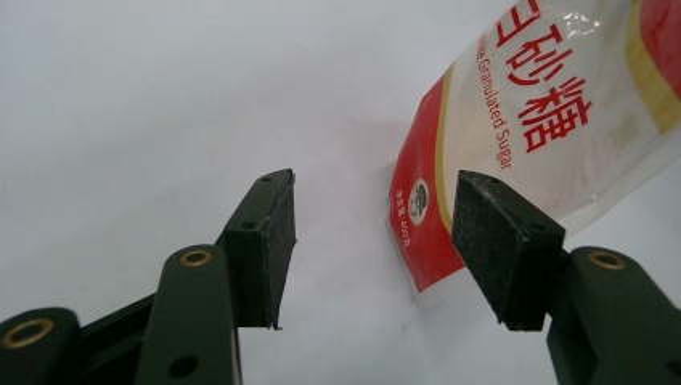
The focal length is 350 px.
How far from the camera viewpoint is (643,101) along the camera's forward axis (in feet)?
0.273

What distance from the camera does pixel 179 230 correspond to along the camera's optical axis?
0.171 m

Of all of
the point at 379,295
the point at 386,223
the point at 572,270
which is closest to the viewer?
the point at 572,270

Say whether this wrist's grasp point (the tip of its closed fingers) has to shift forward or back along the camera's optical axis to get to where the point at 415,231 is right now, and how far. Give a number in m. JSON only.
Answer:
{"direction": "forward", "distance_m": 0.053}

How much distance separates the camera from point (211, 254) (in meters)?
0.072

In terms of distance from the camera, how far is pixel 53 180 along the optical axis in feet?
0.550

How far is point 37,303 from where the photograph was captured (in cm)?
14.4

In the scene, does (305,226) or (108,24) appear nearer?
(305,226)

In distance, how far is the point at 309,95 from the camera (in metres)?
0.232

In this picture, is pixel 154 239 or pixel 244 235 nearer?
pixel 244 235

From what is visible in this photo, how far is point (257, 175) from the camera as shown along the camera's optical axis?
195 mm

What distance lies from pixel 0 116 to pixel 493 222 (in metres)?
0.233

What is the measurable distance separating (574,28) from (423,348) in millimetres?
150

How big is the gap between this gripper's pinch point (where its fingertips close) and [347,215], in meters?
0.087

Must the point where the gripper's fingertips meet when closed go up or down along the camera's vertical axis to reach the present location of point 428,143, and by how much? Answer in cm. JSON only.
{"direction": "up", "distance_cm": 2.5}

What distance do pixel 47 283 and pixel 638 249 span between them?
35.1cm

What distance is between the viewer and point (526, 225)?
73 millimetres

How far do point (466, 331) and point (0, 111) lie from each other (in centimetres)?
26.6

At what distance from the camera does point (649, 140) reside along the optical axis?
0.078 m

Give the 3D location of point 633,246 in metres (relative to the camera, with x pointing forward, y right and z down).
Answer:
(0.246, 0.208, 0.038)

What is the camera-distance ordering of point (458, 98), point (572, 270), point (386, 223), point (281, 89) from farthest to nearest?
point (281, 89), point (386, 223), point (458, 98), point (572, 270)

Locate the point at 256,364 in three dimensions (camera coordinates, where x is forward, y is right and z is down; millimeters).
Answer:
(152, -37, 76)

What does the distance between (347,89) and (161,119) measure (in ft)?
0.396

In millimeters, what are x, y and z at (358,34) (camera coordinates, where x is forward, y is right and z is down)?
(275, 14, -126)

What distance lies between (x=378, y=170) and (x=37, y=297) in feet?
0.579

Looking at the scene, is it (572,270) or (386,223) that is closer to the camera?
(572,270)

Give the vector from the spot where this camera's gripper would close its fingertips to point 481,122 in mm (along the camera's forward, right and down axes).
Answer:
(25, 45, -30)
